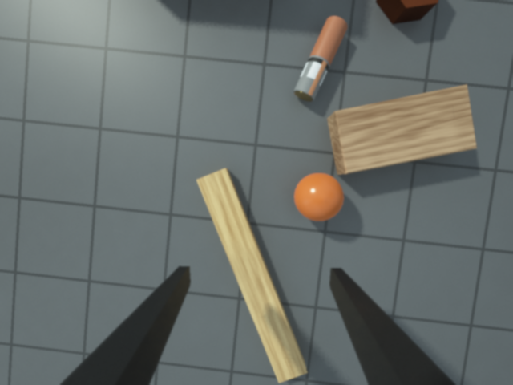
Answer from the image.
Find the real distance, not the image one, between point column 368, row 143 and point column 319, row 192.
~4 cm
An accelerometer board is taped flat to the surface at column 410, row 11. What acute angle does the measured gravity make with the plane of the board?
~0°
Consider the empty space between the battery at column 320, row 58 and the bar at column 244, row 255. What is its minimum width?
~7 cm
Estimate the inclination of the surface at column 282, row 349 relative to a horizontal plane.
~0°
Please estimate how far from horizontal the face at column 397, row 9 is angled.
~90°
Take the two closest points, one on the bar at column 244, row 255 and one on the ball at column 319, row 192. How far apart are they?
~3 cm
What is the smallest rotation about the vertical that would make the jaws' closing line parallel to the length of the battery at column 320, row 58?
~65°
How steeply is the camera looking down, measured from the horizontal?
~87°
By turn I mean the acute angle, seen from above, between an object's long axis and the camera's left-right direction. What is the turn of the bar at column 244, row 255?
~68°
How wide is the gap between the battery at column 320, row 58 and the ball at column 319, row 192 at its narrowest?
~5 cm
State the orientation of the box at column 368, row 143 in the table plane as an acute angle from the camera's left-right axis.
~11°
